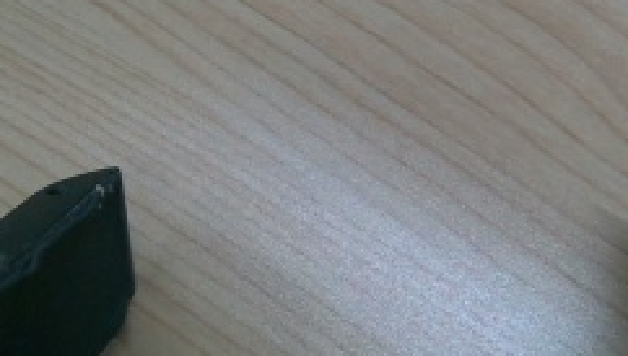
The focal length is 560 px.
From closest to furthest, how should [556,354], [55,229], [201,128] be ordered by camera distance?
[55,229]
[556,354]
[201,128]

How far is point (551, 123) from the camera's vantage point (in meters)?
0.11

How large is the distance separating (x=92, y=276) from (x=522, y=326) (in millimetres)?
68

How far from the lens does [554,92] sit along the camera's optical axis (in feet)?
0.37

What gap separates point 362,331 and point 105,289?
0.04 meters

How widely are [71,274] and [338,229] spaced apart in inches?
1.83

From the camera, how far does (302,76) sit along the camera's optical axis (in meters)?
0.12

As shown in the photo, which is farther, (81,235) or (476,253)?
(476,253)

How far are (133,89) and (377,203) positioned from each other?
0.185 ft

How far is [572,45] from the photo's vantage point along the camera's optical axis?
11.8 cm

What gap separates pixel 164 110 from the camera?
116 mm

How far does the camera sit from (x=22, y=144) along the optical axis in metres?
0.12

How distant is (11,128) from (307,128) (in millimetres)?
60

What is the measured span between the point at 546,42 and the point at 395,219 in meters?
0.05

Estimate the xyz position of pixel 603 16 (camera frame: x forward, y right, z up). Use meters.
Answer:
(0.121, 0.064, 0.036)

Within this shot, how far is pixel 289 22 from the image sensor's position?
12.4 centimetres

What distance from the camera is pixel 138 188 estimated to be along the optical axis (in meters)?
0.11

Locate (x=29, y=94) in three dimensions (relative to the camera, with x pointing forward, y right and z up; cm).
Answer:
(12.0, -5.9, 1.7)

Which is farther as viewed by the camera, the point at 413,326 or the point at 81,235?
the point at 413,326

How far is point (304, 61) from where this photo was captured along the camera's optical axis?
11.9 cm

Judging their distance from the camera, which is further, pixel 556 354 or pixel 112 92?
pixel 112 92

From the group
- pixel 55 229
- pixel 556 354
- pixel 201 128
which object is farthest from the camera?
pixel 201 128

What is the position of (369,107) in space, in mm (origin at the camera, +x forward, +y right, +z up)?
(114, 11, 14)
